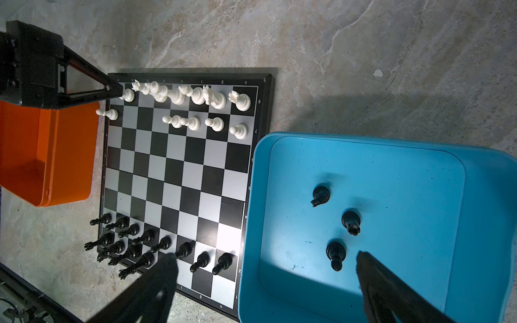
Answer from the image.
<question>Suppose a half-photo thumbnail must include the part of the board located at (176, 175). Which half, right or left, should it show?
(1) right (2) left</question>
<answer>2</answer>
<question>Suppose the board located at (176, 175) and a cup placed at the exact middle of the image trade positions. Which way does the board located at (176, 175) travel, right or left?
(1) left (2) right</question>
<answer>2</answer>
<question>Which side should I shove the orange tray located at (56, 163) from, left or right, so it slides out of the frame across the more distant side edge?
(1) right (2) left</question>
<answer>2</answer>
